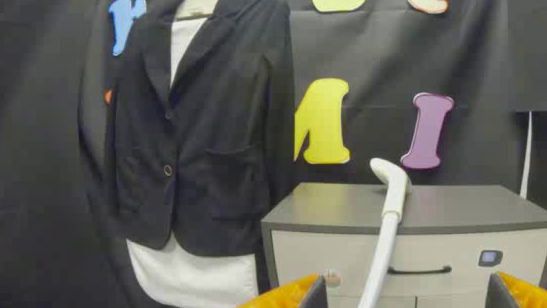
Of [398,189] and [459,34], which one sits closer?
[398,189]

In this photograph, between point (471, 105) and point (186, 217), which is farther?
point (471, 105)

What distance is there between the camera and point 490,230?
18.18 inches

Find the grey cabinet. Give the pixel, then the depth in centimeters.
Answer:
(464,209), 55.7 centimeters

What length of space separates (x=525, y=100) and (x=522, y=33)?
0.905 ft

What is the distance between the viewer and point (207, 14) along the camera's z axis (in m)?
0.67

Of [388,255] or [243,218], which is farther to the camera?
[243,218]

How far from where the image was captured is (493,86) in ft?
3.03

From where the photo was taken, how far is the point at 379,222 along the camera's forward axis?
532 mm

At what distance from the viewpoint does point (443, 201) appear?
62.7cm

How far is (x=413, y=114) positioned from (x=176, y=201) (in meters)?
0.80

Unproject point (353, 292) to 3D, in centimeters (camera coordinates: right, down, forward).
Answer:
(12.7, 29.2, 54.3)

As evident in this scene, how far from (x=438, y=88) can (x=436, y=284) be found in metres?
0.77

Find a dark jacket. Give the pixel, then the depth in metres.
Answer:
[204, 119], 0.655 metres

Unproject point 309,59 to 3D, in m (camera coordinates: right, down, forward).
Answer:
(0.103, -0.362, 1.069)

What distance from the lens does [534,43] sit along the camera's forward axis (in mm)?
719

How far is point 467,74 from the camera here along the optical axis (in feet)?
3.18

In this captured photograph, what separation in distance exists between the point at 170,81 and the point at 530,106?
39.70 inches

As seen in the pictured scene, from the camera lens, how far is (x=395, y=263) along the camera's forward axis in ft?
1.73
